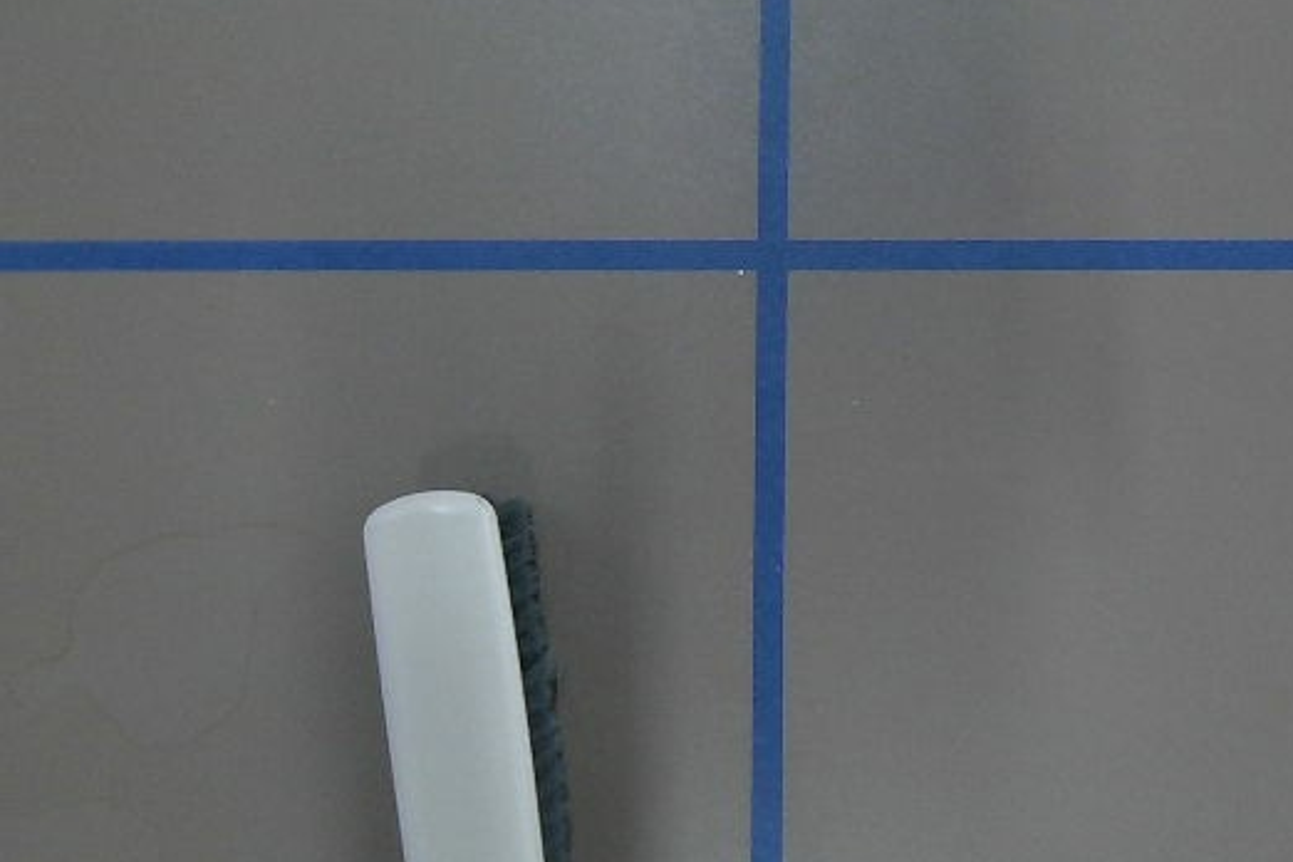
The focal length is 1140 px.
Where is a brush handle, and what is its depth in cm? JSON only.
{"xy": [432, 543], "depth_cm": 32.3}
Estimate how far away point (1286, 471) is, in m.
0.370
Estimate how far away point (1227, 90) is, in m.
0.374
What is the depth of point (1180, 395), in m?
0.372
